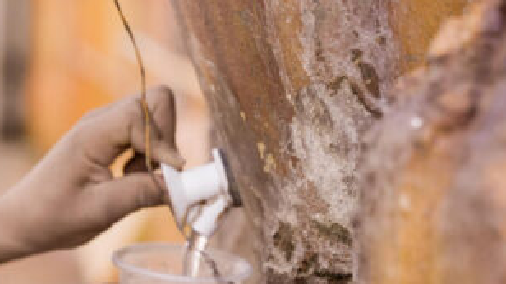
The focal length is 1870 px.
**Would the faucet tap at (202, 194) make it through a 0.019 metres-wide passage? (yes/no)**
No

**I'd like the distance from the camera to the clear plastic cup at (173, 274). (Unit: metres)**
0.988 metres

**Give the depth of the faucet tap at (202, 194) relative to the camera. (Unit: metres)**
0.988 metres

